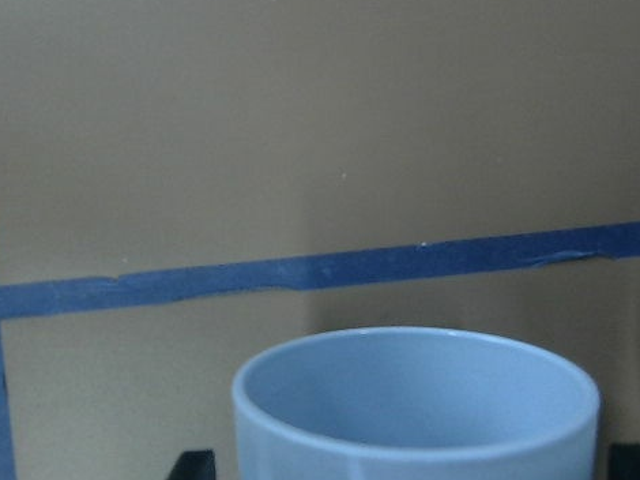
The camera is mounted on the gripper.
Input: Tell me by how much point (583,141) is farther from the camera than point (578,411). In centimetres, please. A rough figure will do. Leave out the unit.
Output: 3
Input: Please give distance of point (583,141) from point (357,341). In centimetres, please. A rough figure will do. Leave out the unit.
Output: 8
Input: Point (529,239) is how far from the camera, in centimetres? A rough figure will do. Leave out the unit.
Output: 18
